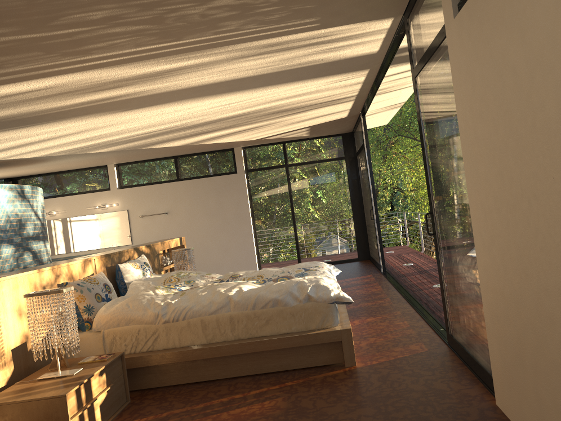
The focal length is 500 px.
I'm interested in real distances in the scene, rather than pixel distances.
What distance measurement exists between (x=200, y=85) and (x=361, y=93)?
2726 mm

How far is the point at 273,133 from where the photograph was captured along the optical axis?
7246mm

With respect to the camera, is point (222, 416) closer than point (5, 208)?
Yes

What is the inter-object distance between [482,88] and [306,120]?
4853mm

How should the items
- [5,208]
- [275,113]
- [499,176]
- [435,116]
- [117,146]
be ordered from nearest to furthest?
[499,176] → [435,116] → [5,208] → [117,146] → [275,113]

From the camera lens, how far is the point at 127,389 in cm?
349

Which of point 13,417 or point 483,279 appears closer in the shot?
point 483,279

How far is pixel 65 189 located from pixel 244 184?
137 inches

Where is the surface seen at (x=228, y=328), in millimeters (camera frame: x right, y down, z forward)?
(-371, 856, 3656)

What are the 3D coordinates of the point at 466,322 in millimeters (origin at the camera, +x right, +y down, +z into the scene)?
(1160, 700, 3040)

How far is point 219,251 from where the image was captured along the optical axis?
380 inches

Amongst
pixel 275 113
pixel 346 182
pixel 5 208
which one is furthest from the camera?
pixel 346 182

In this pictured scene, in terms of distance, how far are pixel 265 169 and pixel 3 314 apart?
679 centimetres

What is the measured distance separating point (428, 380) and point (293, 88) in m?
3.05

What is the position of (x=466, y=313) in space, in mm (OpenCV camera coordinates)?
(1151, 641, 3025)

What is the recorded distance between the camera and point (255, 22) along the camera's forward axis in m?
3.05

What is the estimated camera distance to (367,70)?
5033mm

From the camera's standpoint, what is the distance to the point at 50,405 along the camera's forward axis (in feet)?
8.96

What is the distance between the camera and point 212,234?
9661 mm

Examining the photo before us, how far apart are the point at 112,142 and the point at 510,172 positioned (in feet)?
13.5

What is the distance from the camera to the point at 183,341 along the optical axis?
3.68m

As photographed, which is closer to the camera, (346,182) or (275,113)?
(275,113)

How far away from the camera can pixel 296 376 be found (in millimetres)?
3470
